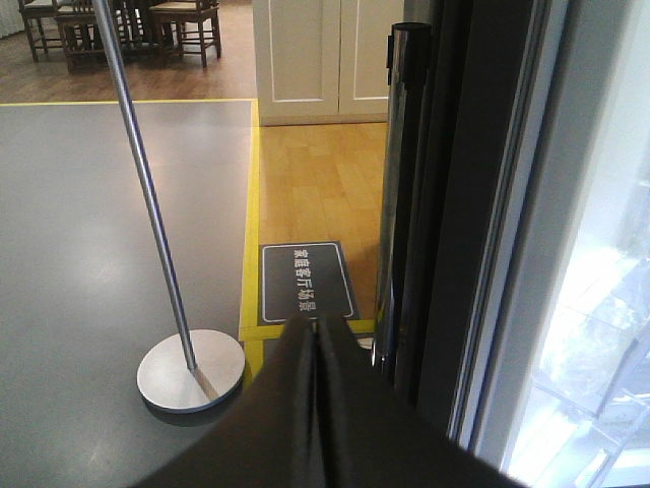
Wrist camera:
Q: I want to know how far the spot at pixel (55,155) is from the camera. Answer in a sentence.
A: I'd say 272.6 cm.
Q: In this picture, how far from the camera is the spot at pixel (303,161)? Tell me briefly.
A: Estimated at 260.6 cm.
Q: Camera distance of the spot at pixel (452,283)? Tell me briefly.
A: Looks like 38.6 cm.
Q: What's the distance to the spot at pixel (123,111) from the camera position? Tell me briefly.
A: Looks like 96.0 cm.
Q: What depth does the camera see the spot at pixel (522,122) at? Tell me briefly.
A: About 30.9 cm.
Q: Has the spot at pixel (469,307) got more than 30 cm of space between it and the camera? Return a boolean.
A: True
